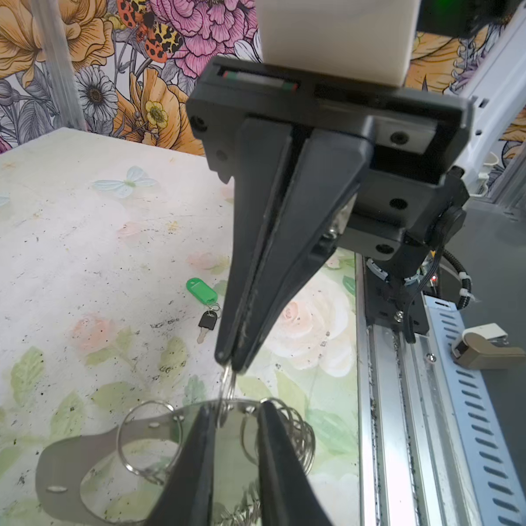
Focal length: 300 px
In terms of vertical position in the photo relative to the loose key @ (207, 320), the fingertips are further down.
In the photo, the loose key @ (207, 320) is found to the left of the gripper.
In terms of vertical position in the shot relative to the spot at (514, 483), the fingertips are further up.
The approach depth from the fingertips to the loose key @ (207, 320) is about 21.1 centimeters.
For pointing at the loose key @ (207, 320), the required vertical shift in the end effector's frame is down.
